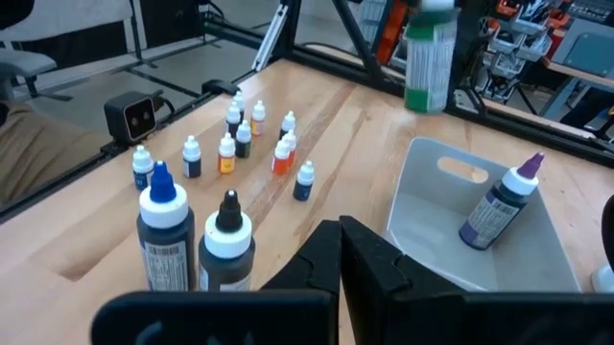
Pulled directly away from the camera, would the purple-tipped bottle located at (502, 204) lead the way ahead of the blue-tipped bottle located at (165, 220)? yes
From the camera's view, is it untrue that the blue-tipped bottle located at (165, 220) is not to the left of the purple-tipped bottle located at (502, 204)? yes
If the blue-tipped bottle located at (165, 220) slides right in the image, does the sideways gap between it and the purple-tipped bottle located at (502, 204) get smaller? yes
